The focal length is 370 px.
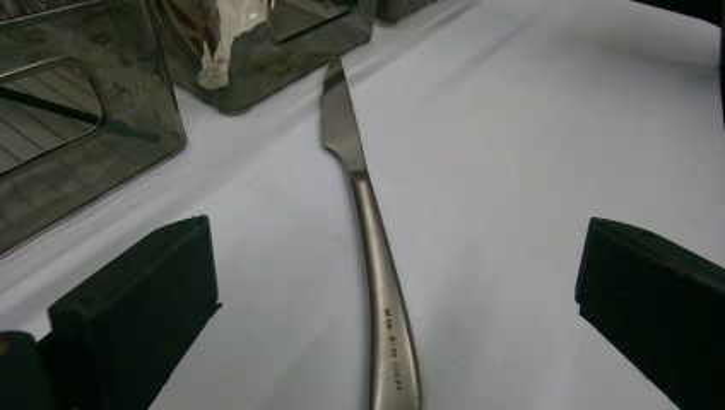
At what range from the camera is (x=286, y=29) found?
21.3 centimetres

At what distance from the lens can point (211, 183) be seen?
0.587 ft

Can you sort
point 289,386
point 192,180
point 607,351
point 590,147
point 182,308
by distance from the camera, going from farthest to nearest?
point 590,147 > point 192,180 > point 607,351 > point 289,386 > point 182,308

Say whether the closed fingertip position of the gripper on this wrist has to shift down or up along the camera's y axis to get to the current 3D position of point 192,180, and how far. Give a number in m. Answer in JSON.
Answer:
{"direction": "up", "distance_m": 0.020}

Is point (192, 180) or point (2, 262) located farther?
point (192, 180)

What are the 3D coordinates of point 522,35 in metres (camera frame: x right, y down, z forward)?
(0.150, -0.160, 0.347)

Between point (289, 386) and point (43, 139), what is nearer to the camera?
point (289, 386)

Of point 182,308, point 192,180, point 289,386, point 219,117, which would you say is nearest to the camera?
point 182,308

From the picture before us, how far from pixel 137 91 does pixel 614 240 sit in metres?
0.174

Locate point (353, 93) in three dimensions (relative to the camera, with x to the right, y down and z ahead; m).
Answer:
(-0.006, -0.074, 0.246)

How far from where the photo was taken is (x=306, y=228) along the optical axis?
168 millimetres

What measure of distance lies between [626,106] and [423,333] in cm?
25.8

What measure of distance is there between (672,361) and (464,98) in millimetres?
222

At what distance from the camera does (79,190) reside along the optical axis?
0.503 feet

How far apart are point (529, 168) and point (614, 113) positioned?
11.4 cm

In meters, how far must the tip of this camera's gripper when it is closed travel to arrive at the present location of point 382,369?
0.051

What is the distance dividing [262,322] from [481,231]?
0.108 metres

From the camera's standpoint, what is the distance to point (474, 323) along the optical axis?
0.147 meters

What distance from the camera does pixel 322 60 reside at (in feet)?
0.837

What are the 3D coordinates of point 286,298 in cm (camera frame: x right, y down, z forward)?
(-3.0, 3.6, 14.5)

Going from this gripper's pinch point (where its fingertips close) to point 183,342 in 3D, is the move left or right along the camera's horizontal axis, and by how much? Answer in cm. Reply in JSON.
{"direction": "left", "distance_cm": 4.6}

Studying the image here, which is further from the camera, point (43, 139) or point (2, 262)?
point (43, 139)

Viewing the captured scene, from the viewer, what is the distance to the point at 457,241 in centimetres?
17.3

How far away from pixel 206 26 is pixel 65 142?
8.2 cm

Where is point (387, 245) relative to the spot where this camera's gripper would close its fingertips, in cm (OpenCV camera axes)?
(0.1, 1.0, 4.9)

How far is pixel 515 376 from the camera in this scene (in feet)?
0.442

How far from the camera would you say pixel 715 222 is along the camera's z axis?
0.670ft
